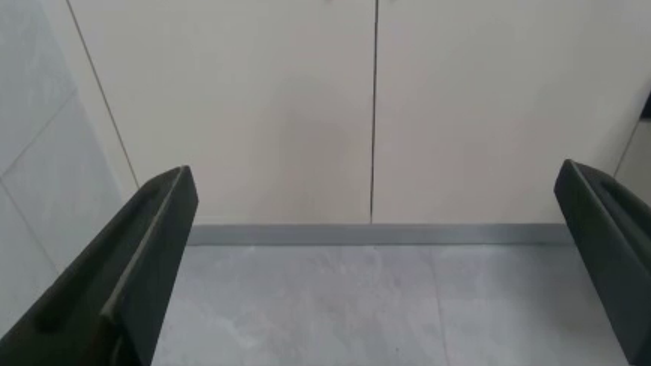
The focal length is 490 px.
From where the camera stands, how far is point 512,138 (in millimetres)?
786

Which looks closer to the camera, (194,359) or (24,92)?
(24,92)

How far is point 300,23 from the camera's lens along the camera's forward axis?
670 mm

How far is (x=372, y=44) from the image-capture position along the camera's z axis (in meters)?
0.688

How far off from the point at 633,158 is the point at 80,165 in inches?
35.27

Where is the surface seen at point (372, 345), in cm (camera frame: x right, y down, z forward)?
(8.6, 29.0, 84.9)

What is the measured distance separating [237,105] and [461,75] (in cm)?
34.2

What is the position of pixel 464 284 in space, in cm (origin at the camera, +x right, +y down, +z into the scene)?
(27.7, 20.1, 94.3)

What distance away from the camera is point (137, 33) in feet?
2.254

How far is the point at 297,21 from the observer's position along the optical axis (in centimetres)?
67.0

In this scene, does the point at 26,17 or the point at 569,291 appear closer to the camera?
the point at 26,17

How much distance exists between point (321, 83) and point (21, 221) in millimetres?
438

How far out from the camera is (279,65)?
713 millimetres

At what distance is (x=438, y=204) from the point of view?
89.3 cm

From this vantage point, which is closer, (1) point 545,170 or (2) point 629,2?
(2) point 629,2

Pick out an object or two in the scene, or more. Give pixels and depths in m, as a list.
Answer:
- cabinet doors (374,62): 0.707 m

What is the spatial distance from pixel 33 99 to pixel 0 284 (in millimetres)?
237

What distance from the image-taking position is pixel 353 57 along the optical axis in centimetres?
70.2
